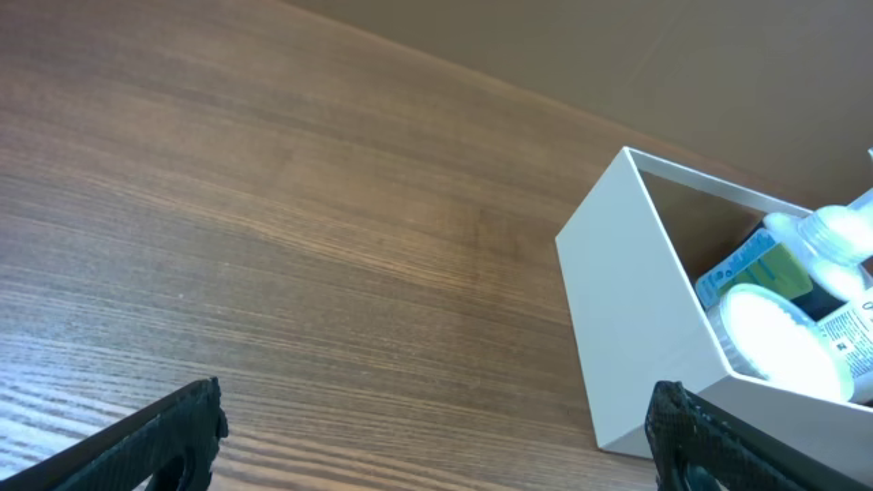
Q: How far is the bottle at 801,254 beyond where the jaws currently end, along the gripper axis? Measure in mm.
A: 207 millimetres.
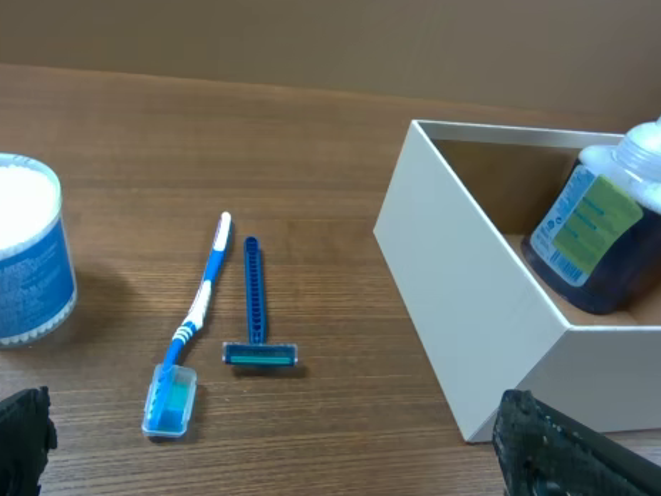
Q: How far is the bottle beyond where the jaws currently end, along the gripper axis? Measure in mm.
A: 214 millimetres.
